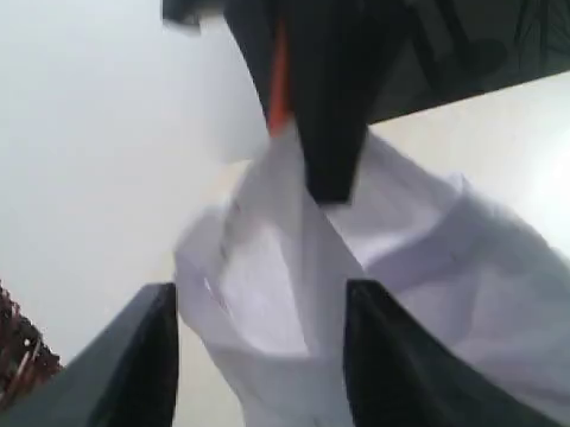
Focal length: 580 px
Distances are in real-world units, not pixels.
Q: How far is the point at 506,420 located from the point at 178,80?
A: The segment joining the point at 506,420 and the point at 178,80 has a length of 105.2 cm.
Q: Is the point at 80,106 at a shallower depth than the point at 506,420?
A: no
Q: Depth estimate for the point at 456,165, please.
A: The point at 456,165 sits 77.4 cm from the camera.
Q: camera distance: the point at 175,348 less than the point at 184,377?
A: yes
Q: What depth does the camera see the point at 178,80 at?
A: The depth of the point at 178,80 is 106.4 cm.
